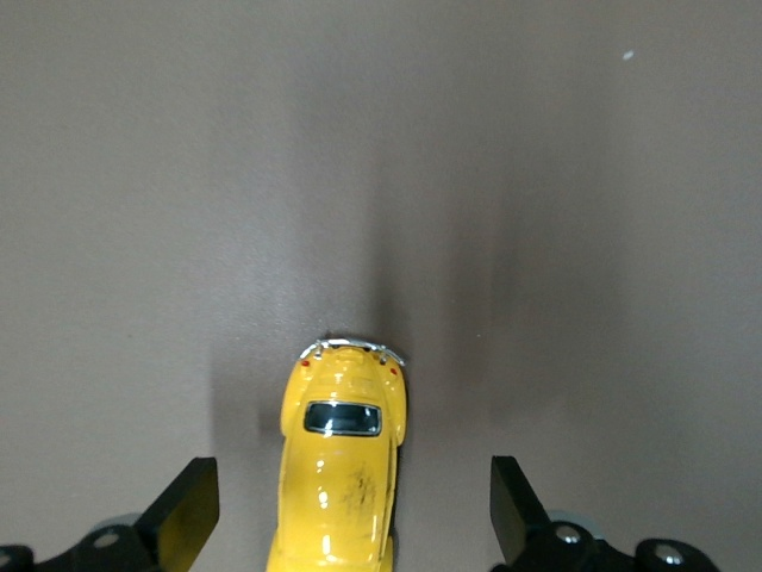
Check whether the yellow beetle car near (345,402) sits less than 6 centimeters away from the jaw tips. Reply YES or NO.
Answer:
YES
